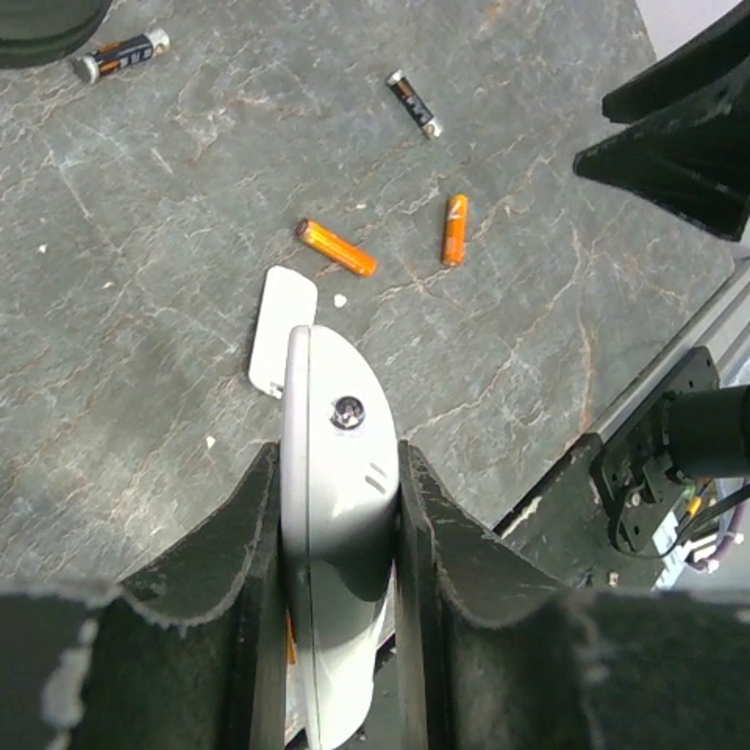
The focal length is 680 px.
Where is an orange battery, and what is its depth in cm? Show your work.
Pixel: (310, 233)
Opposite edges: (297, 225), (372, 271)
Apparent span = sqrt((372 - 297)^2 + (271 - 225)^2) = 88 px
Actual span ≈ 4.4 cm
Distance from the camera = focal length * actual span / apparent span = 680 * 4.4 / 88 = 34.0 cm
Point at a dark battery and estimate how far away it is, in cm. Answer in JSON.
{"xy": [127, 53], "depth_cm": 27.0}
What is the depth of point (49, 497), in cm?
23.4
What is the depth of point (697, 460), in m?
0.458
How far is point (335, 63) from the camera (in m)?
0.353
